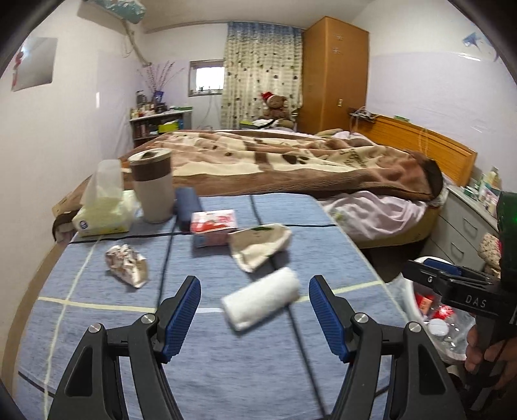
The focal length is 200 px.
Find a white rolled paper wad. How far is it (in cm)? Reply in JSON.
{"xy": [262, 298], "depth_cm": 21.7}
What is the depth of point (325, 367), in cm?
16.3
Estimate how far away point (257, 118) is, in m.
2.370
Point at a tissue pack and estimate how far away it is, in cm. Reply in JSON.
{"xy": [100, 210], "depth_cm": 29.5}
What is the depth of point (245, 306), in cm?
20.7
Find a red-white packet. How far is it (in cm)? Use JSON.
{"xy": [211, 226], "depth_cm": 30.6}
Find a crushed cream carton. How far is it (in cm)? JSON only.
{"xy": [258, 247], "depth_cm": 29.7}
